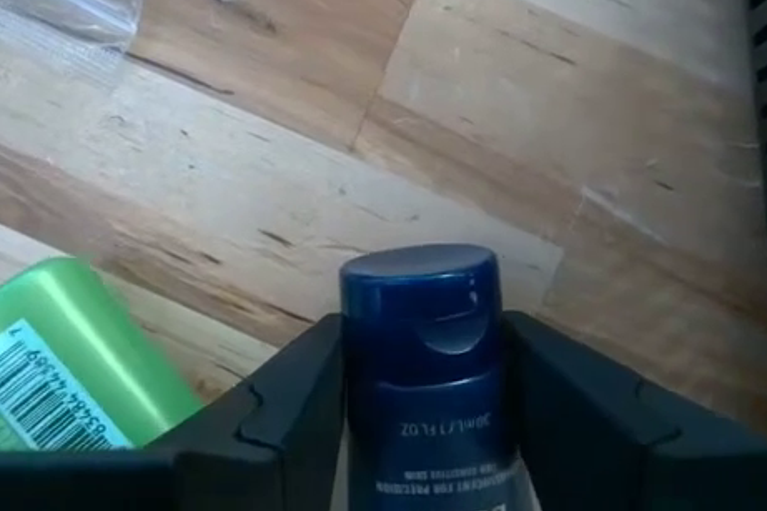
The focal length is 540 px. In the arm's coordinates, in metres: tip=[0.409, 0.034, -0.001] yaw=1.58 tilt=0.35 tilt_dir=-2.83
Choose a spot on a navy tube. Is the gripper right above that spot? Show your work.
Navy tube: at (423, 375)
Spot straight below the gripper: (432, 329)
Offset right in the picture ~ -0.001 m
Offset up in the picture ~ -0.003 m
Picture right, in the arm's axes = (cos(yaw), sin(yaw)) = (cos(1.58), sin(1.58)) = (-0.009, 1.000)
Picture up, in the arm's axes = (-sin(yaw), cos(yaw)) = (-1.000, -0.009)
Move = offset right * picture right + offset up * picture up = -0.001 * (-0.009, 1.000) + (-0.003) * (-1.000, -0.009) = (0.003, -0.001) m
Target = tip + move = (0.409, 0.034) + (0.003, -0.001) = (0.412, 0.033) m
Distance to move = sqrt(0.003**2 + (-0.001)**2) = 0.003 m
Lined up (within 0.02 m)? 0.003 < 0.02, so yes
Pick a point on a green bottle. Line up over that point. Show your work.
Green bottle: at (47, 362)
Spot straight below the gripper: (432, 329)
Offset right in the picture ~ -0.067 m
Offset up in the picture ~ -0.002 m
Picture right, in the arm's axes = (cos(yaw), sin(yaw)) = (cos(1.58), sin(1.58)) = (-0.009, 1.000)
Picture up, in the arm's axes = (-sin(yaw), cos(yaw)) = (-1.000, -0.009)
Move = offset right * picture right + offset up * picture up = -0.067 * (-0.009, 1.000) + (-0.002) * (-1.000, -0.009) = (0.003, -0.067) m
Target = tip + move = (0.409, 0.034) + (0.003, -0.067) = (0.412, -0.033) m
Distance to move = sqrt(0.003**2 + (-0.067)**2) = 0.067 m
Lined up before the move (within 0.02 m)? 0.067 >= 0.02, so no
